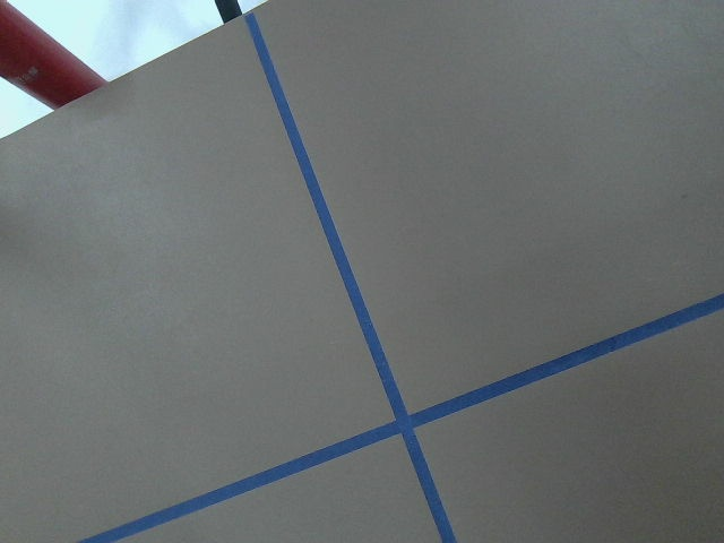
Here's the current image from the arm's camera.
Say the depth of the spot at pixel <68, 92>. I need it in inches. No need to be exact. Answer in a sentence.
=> Along the camera's viewing axis, the spot at pixel <68, 92> is 22 inches out.
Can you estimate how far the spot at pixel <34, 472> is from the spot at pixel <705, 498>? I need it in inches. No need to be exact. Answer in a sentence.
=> The segment joining the spot at pixel <705, 498> and the spot at pixel <34, 472> has a length of 21 inches.
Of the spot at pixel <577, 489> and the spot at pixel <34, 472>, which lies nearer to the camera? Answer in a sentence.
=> Between the spot at pixel <577, 489> and the spot at pixel <34, 472>, the one closer to the camera is the spot at pixel <577, 489>.
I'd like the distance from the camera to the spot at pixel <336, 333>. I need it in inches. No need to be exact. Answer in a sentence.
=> The camera sees the spot at pixel <336, 333> at a depth of 17 inches.
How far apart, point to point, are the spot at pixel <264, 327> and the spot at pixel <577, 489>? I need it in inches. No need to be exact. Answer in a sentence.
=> The distance separating the spot at pixel <264, 327> and the spot at pixel <577, 489> is roughly 10 inches.
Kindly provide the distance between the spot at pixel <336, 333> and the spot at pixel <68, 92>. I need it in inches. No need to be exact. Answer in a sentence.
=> The spot at pixel <68, 92> lies at a distance from the spot at pixel <336, 333> of about 16 inches.
